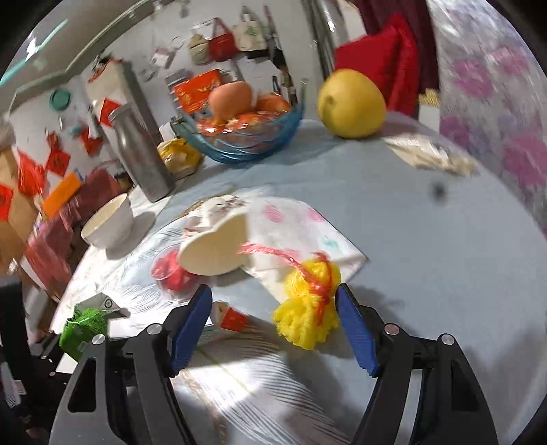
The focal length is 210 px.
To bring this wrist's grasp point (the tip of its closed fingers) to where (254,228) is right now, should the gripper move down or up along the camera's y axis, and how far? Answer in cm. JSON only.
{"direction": "up", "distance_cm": 3.9}

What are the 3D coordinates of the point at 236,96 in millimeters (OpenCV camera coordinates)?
(-66, -229, 298)

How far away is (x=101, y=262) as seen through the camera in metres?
0.28

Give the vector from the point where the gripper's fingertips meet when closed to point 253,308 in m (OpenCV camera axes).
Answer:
(-0.018, 0.024, 0.030)

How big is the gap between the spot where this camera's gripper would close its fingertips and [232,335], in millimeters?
56

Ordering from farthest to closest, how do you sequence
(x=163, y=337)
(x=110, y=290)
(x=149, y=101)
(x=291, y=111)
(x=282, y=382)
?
(x=149, y=101)
(x=291, y=111)
(x=110, y=290)
(x=282, y=382)
(x=163, y=337)

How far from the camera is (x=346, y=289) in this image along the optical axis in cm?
10.6

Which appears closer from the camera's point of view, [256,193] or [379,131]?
[256,193]

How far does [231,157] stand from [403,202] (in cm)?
28.7

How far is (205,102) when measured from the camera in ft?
5.24

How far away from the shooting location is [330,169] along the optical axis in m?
0.28

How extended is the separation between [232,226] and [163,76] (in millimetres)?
2511

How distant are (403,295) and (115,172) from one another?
3106 mm

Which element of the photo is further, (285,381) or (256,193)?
(256,193)

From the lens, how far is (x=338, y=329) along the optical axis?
0.13 metres

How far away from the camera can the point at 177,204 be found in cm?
33.5

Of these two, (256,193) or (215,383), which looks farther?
(256,193)

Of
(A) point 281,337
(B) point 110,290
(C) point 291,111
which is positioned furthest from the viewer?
(C) point 291,111

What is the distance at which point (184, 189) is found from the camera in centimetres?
37.6

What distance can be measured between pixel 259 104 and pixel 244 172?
0.13 meters

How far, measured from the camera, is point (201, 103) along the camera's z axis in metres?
1.60

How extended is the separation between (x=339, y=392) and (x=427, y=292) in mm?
96

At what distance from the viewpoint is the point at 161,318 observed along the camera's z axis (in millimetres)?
170

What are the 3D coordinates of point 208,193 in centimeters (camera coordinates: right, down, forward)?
(-10.7, -6.2, 32.3)

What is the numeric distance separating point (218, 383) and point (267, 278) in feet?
0.29

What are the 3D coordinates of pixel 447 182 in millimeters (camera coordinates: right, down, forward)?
(221, -63, 198)

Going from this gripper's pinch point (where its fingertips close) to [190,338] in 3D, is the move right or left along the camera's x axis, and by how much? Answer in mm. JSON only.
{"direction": "left", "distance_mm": 38}
